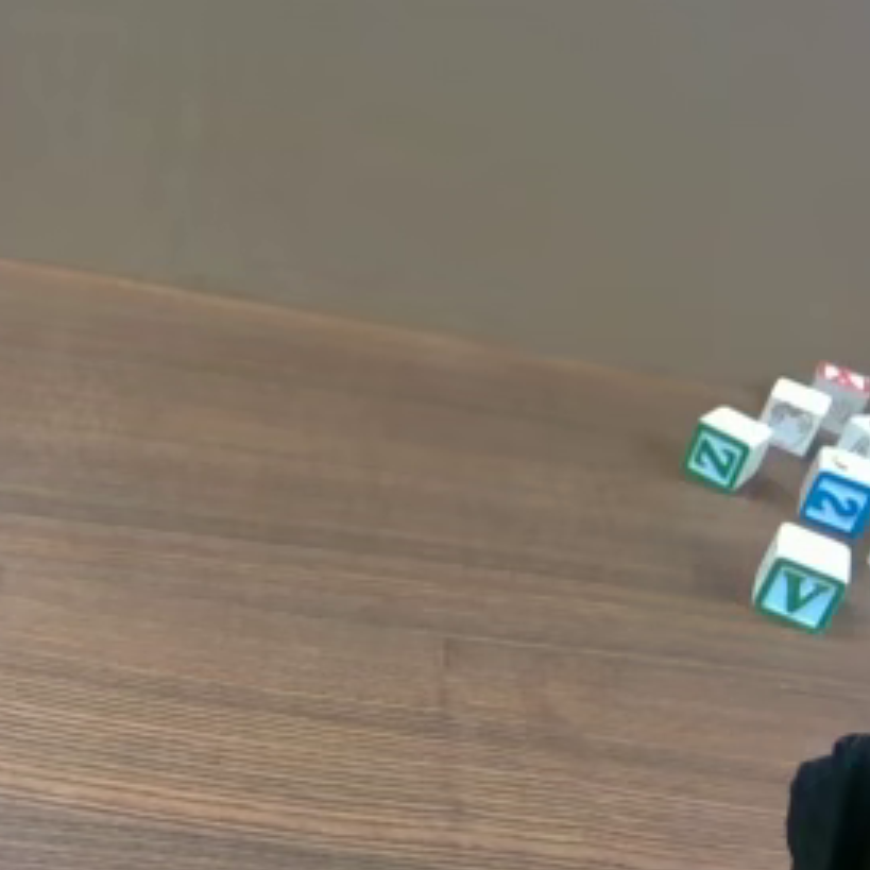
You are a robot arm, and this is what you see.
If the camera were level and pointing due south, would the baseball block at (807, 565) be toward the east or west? West.
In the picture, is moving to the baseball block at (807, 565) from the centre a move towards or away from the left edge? Away from.
